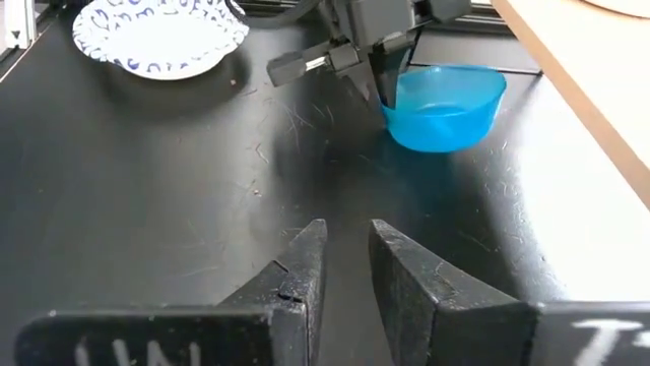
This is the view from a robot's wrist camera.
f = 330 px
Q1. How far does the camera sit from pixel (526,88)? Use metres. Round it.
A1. The distance from the camera to pixel (526,88) is 0.43 metres.

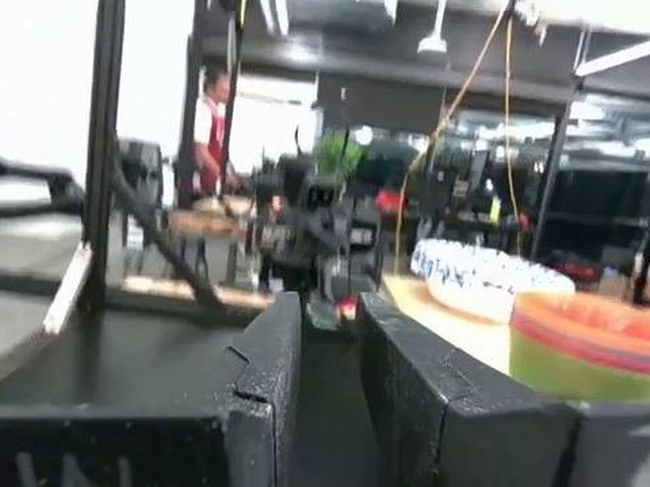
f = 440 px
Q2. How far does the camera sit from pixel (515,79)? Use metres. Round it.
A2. The distance from the camera to pixel (515,79) is 4.41 metres.

